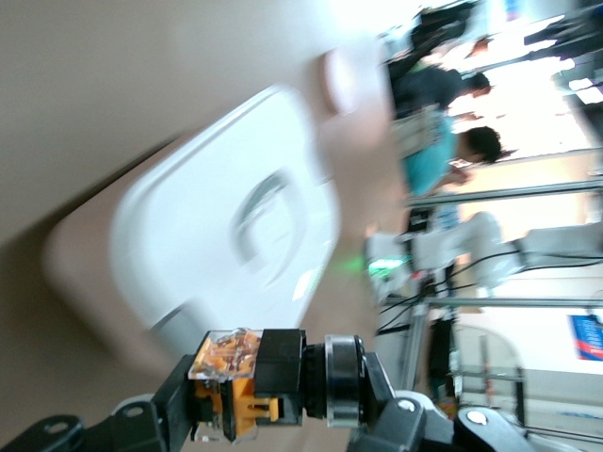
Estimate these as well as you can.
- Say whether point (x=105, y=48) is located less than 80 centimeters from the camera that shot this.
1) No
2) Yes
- 2)
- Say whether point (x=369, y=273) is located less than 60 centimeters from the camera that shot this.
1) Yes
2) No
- 2)
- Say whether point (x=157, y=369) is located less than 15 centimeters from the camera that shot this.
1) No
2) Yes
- 1)
